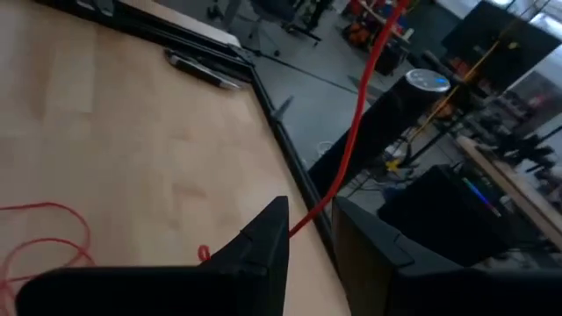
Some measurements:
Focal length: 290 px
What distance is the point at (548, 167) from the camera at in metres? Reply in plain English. It's about 2.23 m away.
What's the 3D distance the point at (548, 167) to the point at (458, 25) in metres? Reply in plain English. 1.34 m or so.
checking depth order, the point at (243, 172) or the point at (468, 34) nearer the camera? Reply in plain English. The point at (243, 172), it seems.
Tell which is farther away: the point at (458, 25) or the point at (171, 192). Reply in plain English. That would be the point at (458, 25).
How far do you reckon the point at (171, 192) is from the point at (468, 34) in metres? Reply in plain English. 2.66 m
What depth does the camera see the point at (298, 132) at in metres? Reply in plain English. 2.36 m from the camera.
